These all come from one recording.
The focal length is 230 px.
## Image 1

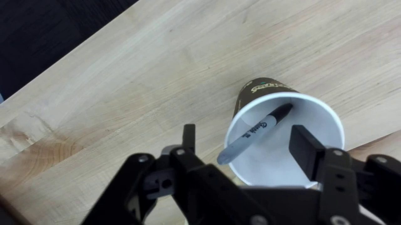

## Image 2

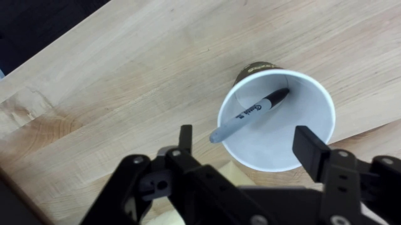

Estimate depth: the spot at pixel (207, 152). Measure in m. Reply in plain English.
That's 0.32 metres.
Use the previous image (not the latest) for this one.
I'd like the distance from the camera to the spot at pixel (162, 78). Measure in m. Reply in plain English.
The camera is 0.28 metres from the spot at pixel (162, 78).
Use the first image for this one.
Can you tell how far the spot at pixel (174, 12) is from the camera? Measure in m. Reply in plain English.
I'd say 0.25 metres.
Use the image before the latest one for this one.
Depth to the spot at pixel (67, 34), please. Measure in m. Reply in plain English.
Approximately 1.17 metres.
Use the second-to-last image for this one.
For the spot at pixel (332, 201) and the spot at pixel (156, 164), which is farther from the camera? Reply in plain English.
Farther: the spot at pixel (156, 164)
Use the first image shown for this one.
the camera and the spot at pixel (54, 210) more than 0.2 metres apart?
Yes.
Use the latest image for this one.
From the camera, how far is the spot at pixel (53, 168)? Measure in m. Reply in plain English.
About 0.37 metres from the camera.
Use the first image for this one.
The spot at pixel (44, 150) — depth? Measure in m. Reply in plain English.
About 0.34 metres.
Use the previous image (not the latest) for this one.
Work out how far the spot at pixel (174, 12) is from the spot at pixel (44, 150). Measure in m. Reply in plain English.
About 0.27 metres, straight-line.
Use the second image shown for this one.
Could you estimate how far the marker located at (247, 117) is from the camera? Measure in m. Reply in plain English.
It's 0.20 metres away.
